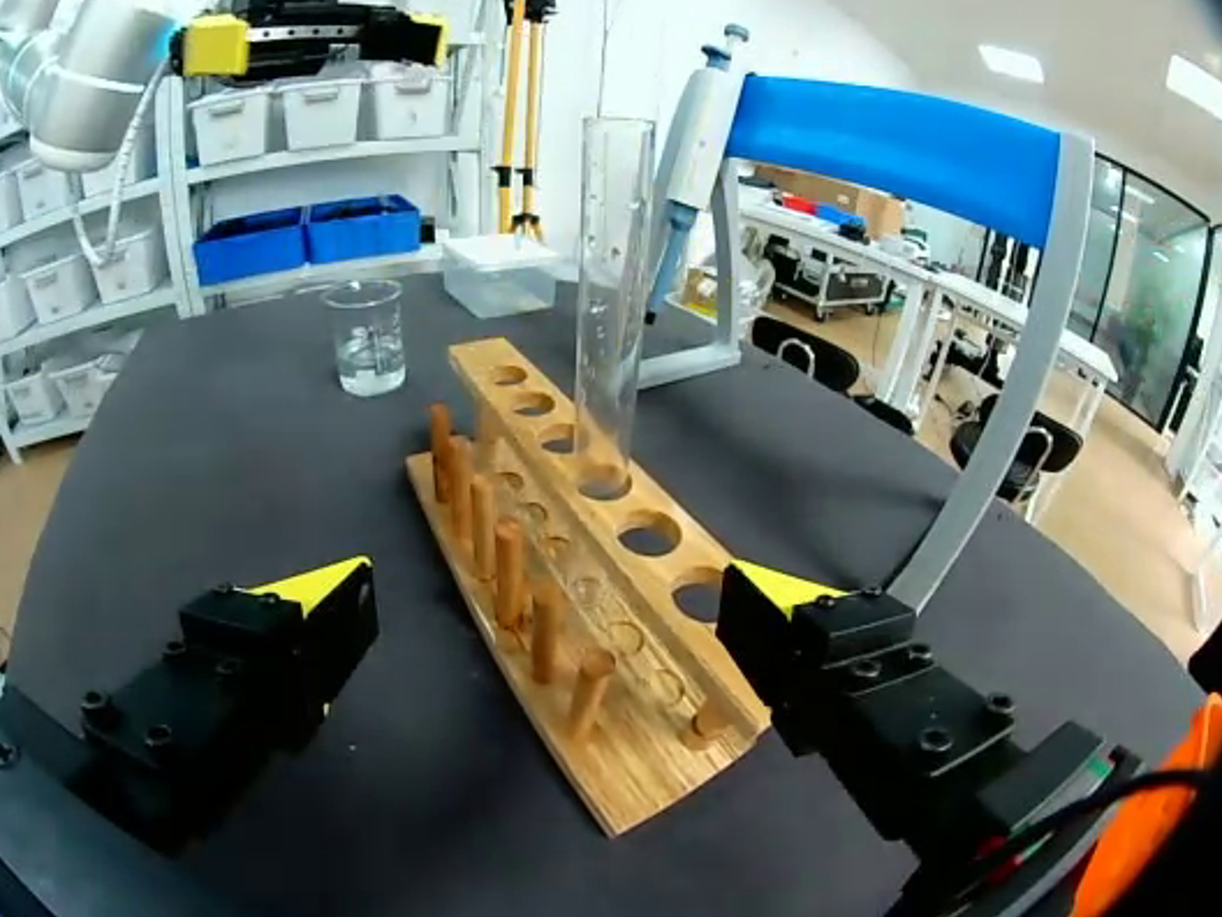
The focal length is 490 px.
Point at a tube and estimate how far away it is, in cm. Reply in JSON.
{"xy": [616, 144], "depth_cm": 11.9}
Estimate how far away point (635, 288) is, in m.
0.143
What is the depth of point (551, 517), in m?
0.259
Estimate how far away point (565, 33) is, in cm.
202.1
